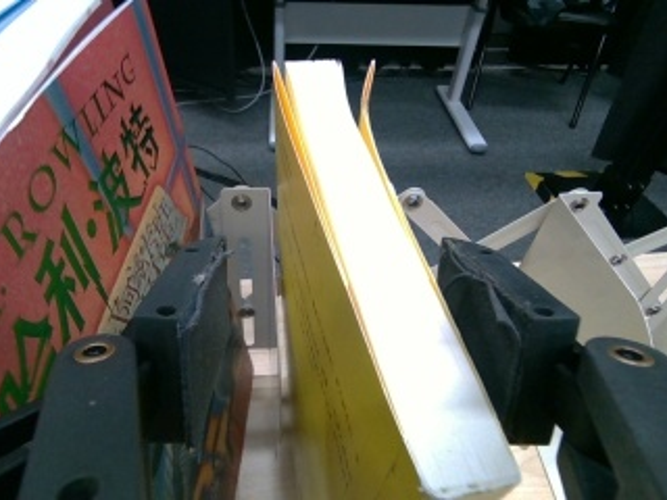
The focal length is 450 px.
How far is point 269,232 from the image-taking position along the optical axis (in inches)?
8.76

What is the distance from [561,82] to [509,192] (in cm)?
103.1

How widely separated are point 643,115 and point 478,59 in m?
0.756

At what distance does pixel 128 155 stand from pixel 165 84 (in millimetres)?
46

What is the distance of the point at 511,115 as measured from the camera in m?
1.920

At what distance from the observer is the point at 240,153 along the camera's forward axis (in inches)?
62.03

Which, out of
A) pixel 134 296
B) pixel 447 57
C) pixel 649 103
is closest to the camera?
pixel 134 296

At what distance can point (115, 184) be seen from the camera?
0.121 meters

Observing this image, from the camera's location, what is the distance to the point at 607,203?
1463mm

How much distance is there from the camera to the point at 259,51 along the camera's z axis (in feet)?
5.884

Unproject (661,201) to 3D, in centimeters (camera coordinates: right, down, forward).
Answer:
(101.1, -15.2, 148.4)

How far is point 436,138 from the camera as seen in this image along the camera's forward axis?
1734 mm

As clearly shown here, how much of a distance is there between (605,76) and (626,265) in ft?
8.067

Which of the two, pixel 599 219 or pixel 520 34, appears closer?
pixel 599 219

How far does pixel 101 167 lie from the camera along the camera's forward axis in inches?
4.46

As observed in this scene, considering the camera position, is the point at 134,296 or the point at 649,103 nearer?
the point at 134,296

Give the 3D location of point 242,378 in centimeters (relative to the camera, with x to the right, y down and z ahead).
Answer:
(-5.6, 7.9, 27.5)
